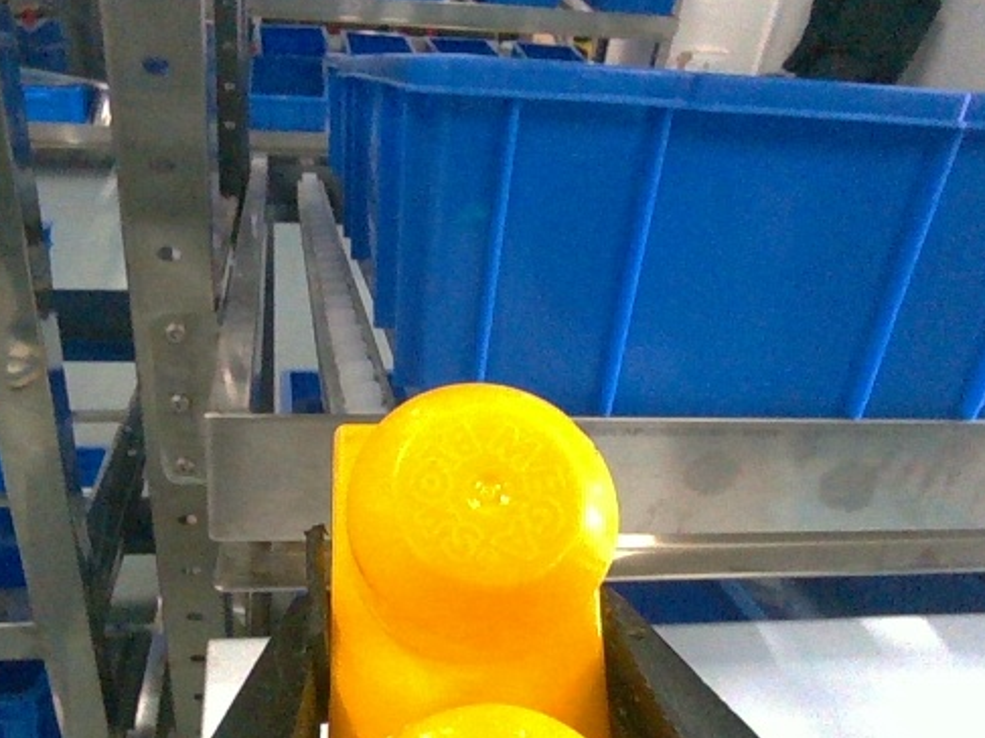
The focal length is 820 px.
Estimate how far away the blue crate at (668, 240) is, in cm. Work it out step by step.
Actual span: about 15.9 cm
Opposite edges: (660, 414), (677, 74)
Apparent span = sqrt((677 - 660)^2 + (414 - 74)^2) = 340 px
Distance = focal length * actual span / apparent span = 820 * 15.9 / 340 = 38.3 cm
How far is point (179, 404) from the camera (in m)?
0.511
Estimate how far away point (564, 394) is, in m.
0.403
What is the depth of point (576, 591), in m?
0.078
